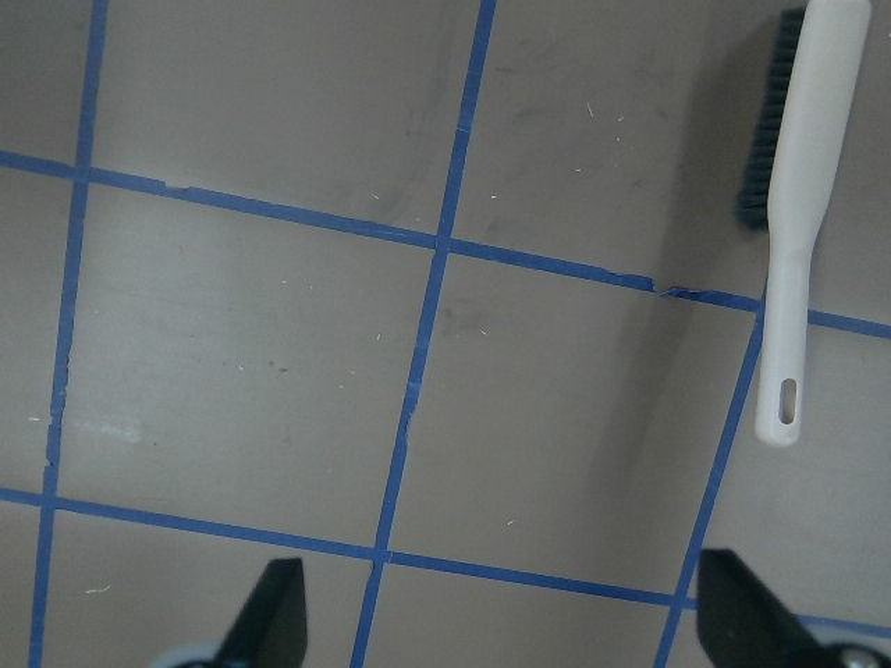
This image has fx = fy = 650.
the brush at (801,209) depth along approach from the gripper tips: 9.9in
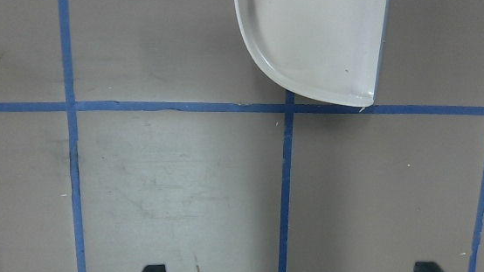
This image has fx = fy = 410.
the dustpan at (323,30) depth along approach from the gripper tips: 12.4in
